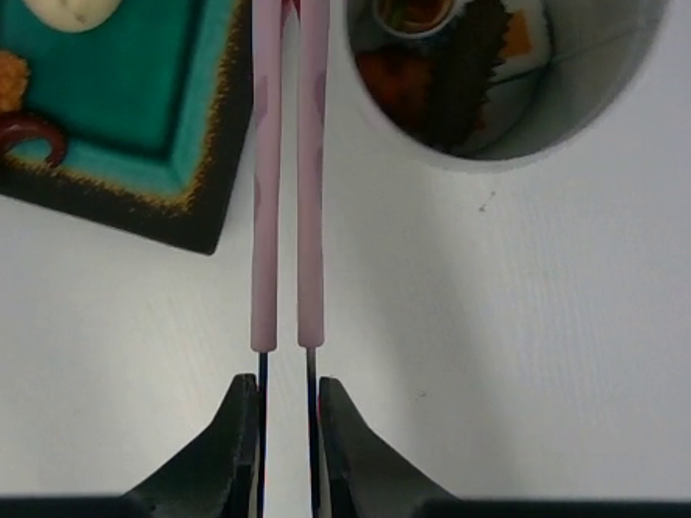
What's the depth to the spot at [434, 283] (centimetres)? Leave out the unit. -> 37.7
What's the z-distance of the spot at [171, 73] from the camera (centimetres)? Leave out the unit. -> 35.2
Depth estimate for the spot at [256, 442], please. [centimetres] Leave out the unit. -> 9.9
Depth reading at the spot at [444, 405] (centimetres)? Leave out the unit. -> 39.1
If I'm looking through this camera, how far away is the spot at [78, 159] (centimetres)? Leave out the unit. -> 35.8
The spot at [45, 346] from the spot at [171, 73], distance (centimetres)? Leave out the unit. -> 19.8
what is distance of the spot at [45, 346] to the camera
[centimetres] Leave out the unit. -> 39.3
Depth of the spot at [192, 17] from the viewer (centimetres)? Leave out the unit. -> 34.5
